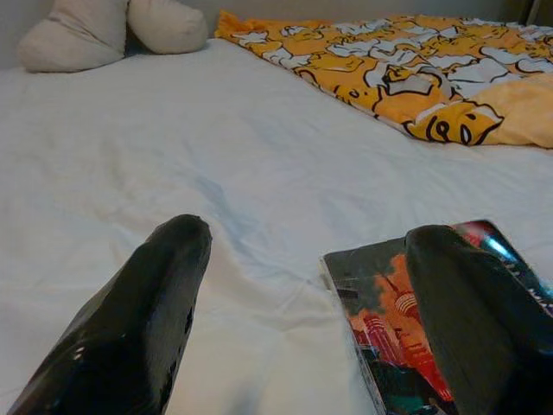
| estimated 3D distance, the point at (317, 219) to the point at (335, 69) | 486 mm. |
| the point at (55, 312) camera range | 249 mm. |
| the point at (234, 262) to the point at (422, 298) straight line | 204 mm. |
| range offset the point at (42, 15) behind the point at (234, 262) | 637 mm. |
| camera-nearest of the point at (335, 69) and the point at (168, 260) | The point at (168, 260). |
